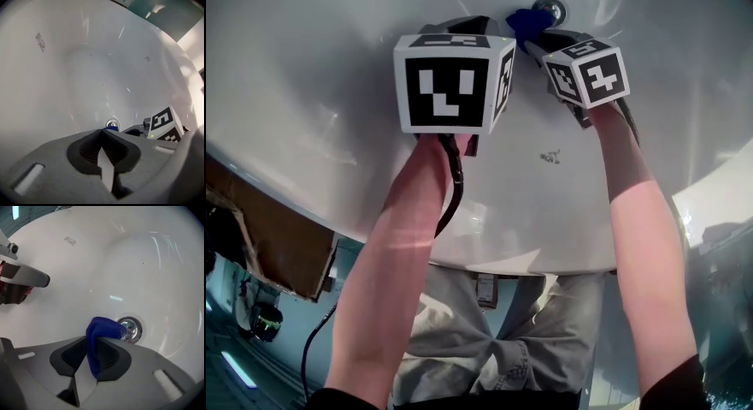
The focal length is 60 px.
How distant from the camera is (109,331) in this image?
0.349 feet

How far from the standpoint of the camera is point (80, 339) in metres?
0.089

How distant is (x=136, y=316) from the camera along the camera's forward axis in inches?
5.37

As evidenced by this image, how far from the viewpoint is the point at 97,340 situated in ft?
0.317

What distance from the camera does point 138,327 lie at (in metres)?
0.126

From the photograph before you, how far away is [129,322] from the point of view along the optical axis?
5.47 inches

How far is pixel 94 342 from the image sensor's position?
9.9 cm

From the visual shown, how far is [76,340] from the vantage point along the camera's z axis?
0.270 ft

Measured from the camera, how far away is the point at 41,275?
0.053 meters
